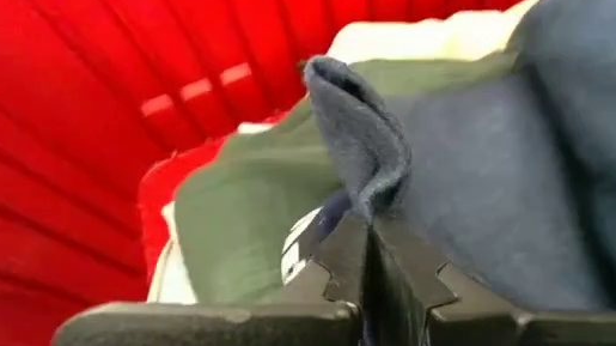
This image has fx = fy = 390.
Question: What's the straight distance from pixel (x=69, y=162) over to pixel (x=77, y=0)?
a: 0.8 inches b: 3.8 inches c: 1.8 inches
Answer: b

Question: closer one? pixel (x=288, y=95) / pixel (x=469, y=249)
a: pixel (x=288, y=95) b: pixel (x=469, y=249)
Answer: b

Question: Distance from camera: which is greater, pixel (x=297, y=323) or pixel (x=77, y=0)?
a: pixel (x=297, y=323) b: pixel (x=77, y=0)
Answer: b

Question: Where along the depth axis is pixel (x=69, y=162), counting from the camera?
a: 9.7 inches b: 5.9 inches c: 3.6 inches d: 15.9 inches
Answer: a

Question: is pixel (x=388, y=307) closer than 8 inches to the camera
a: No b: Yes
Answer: b

